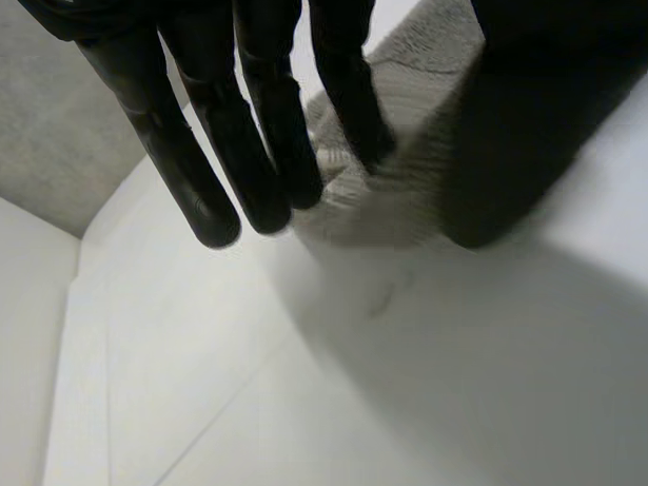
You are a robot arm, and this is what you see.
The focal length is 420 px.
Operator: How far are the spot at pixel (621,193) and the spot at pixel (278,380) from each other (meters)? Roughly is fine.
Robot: 0.15 meters
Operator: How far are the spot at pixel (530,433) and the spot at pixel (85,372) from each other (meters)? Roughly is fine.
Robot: 0.34 meters
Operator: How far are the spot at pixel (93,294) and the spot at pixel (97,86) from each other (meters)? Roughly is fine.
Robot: 0.32 meters
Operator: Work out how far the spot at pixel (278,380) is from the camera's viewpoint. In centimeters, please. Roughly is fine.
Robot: 19 centimeters
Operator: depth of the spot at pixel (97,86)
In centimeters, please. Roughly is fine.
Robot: 59 centimeters
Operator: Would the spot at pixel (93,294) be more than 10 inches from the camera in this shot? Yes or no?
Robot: yes
